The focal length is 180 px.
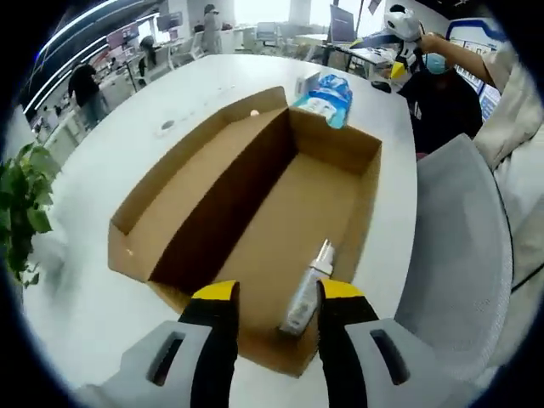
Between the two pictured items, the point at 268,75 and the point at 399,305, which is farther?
the point at 268,75

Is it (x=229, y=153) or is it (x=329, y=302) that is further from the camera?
(x=229, y=153)

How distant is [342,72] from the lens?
614 mm

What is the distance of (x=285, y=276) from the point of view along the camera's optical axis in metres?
0.208

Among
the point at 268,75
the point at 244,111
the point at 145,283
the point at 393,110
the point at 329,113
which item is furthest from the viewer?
the point at 268,75

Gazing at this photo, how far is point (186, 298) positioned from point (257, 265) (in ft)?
0.323

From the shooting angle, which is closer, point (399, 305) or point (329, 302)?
point (329, 302)

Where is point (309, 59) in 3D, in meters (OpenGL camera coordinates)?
(0.403, 1.851, -1.769)

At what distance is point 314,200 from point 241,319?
0.193m

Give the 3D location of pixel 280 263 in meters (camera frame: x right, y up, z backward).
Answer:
(0.002, -0.076, -0.217)

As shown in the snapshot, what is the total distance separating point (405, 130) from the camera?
0.402 metres

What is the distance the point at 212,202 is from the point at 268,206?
9.7cm

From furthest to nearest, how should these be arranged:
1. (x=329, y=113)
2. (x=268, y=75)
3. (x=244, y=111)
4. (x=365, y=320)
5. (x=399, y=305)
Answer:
1. (x=268, y=75)
2. (x=329, y=113)
3. (x=244, y=111)
4. (x=399, y=305)
5. (x=365, y=320)

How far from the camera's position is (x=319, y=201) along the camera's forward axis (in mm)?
264

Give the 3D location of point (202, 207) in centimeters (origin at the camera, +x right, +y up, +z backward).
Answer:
(-7.6, -0.5, -16.8)

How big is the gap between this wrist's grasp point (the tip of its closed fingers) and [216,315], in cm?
6.4

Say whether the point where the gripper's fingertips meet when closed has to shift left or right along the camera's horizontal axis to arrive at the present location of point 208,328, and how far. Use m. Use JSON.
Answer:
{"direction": "left", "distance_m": 0.025}

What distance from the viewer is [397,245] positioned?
232 mm

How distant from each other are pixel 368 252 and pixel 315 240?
3.22 inches

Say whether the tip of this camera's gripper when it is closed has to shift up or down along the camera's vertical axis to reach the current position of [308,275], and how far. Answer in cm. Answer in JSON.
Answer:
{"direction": "down", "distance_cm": 3.0}

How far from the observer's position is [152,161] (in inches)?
12.05

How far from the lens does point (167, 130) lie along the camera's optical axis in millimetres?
361

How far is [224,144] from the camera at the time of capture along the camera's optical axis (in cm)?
25.4

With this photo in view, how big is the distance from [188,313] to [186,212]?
0.365 ft

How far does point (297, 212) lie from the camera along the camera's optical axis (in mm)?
255

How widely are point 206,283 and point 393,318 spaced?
26.1 centimetres

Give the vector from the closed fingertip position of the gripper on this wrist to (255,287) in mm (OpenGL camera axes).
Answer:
(-26, -53, -75)
